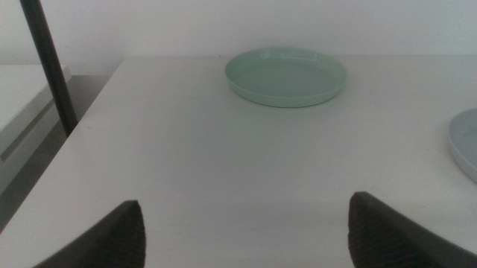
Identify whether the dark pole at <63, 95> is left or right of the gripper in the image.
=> Left
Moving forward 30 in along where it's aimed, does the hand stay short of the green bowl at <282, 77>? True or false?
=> False
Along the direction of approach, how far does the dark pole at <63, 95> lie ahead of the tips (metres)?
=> 0.314 m
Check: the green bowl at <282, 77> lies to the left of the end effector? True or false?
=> False
